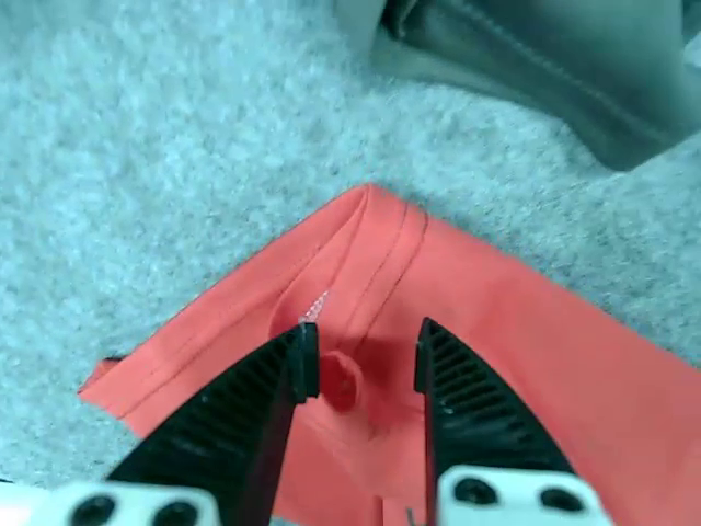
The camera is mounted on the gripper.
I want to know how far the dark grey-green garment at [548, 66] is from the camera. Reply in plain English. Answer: The camera is 11.8 cm from the dark grey-green garment at [548, 66].
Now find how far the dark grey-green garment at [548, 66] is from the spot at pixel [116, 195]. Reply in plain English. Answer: ~12.8 cm
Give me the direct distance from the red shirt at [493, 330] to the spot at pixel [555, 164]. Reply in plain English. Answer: Best guess: 5.3 cm.
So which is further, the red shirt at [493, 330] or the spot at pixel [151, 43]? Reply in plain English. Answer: The red shirt at [493, 330] is further.
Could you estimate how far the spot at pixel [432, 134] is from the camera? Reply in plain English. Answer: Roughly 14.3 cm.
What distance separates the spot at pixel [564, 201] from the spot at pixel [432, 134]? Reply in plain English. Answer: Around 4.7 cm, point to point.
